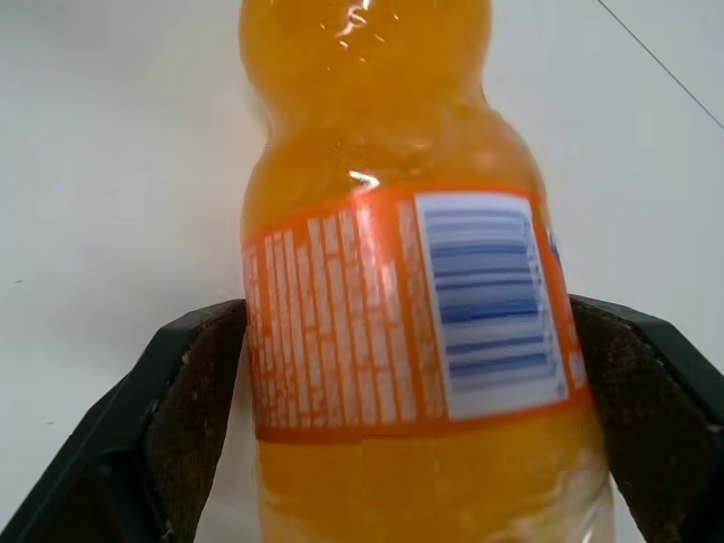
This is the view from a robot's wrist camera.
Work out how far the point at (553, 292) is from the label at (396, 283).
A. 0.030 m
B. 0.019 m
A.
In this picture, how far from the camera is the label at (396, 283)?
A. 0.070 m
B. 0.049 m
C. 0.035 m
A.
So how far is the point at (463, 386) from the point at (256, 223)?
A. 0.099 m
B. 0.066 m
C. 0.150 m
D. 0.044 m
D.
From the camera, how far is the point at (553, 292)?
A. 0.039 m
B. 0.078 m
B.
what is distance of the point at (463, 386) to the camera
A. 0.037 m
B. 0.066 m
B.
